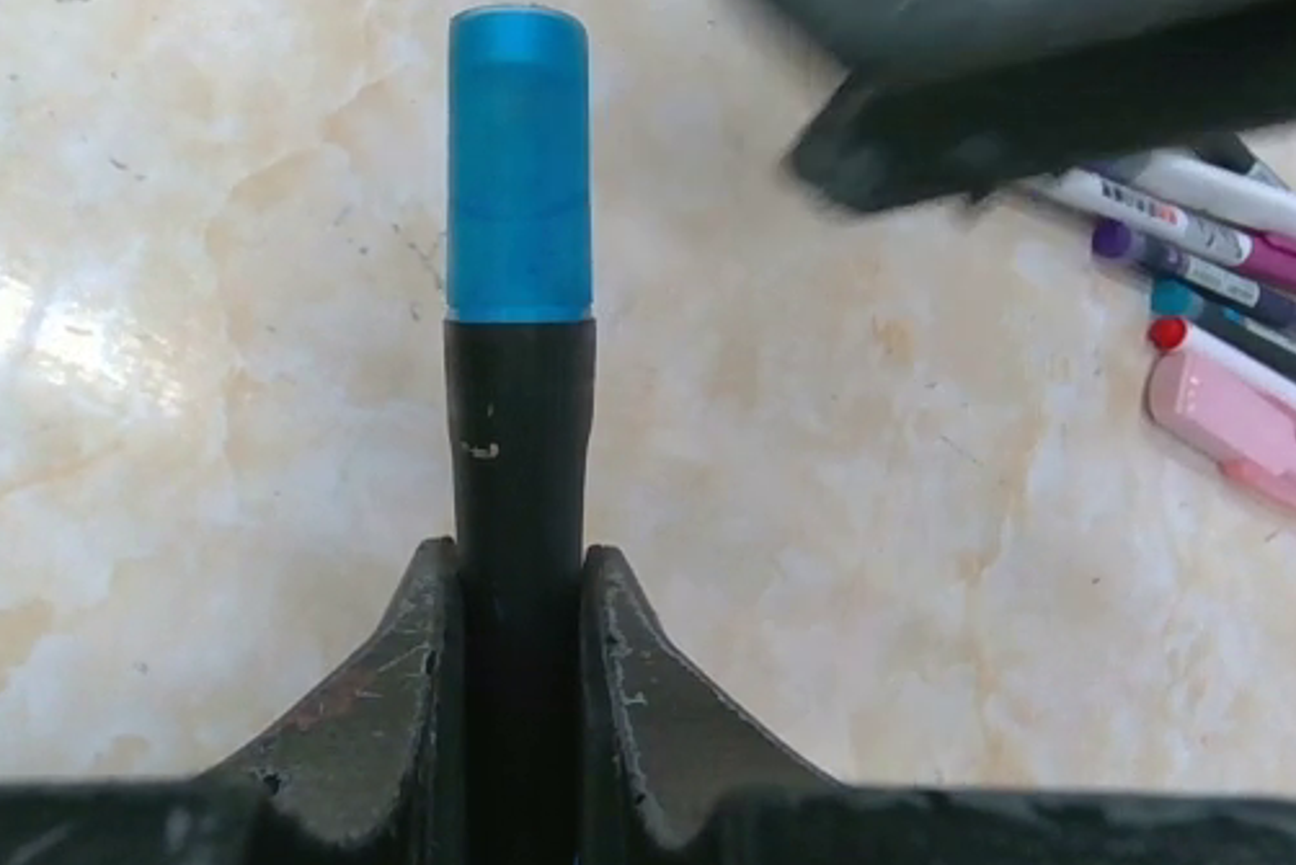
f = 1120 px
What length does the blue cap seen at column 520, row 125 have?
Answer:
3.2 cm.
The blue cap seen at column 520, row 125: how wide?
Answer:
1.4 cm.
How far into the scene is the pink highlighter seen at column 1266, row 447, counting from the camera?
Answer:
31.8 cm.
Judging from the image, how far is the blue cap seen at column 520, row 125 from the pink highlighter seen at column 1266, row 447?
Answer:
29.3 cm.
